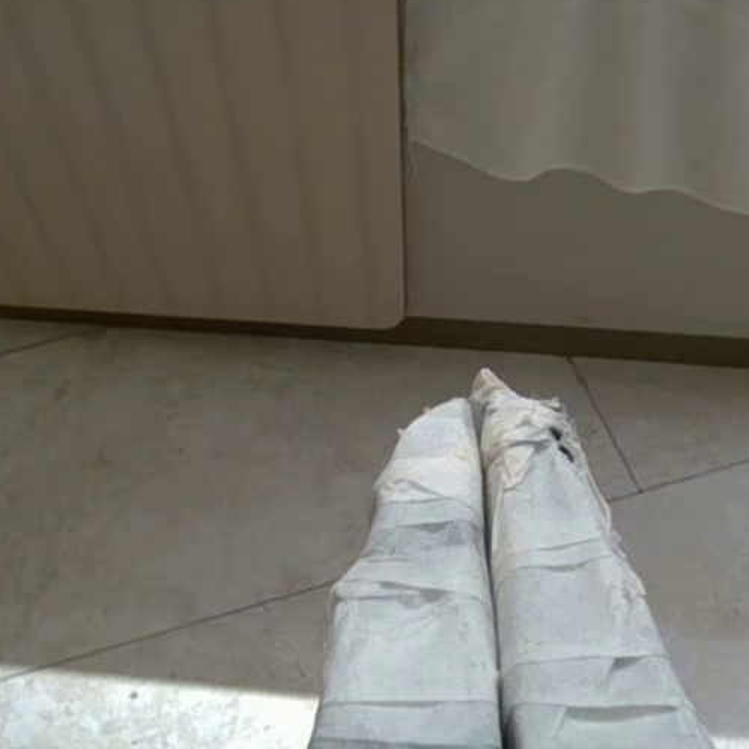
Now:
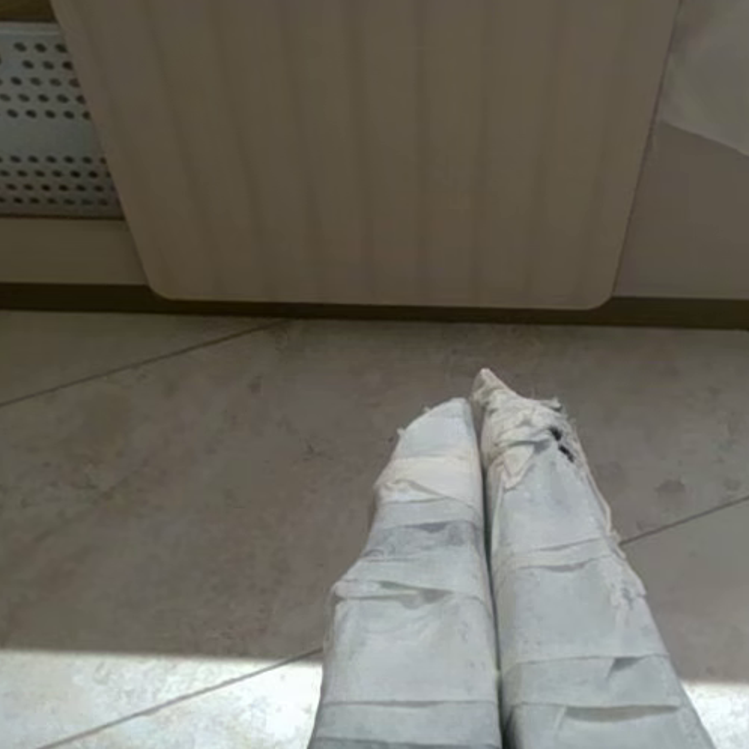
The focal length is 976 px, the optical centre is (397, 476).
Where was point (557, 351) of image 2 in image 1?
[363, 369]
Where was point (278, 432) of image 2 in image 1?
[72, 439]
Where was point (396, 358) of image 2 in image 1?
[201, 370]
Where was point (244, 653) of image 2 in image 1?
out of view
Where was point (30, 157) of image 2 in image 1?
out of view
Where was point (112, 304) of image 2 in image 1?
out of view
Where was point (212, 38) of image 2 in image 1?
out of view
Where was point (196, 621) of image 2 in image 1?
out of view
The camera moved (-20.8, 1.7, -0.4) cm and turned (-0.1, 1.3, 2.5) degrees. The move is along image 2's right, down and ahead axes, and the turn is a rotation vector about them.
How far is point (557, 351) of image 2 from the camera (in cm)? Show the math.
Match in image 1: (363, 369)
Lens distortion: small
Corrected for the turn = (363, 369) rotated by (0.1, -1.3, -2.5) degrees = (336, 369)
Shift in x = 336 − 557 = -221 px
Pixels from centre = 336 − 397 = -61 px
Depth = (focal length × move right − pixels from centre × move ahead) ÷ shift = (976 × (-20.8) − (-61) × (-0.4)) ÷ (-221) = (-20300.8 − 24.4) ÷ (-221) = -20325.2 ÷ (-221) = 92.0 cm
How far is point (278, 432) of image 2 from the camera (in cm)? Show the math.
Match in image 1: (72, 439)
Lens distortion: small
Corrected for the turn = (72, 439) rotated by (0.1, -1.3, -2.5) degrees = (46, 452)
Shift in x = 46 − 278 = -232 px
Pixels from centre = 46 − 397 = -351 px
Depth = (focal length × move right − pixels from centre × move ahead) ÷ shift = (976 × (-20.8) − (-351) × (-0.4)) ÷ (-232) = (-20300.8 − 140.4) ÷ (-232) = -20441.2 ÷ (-232) = 88.1 cm
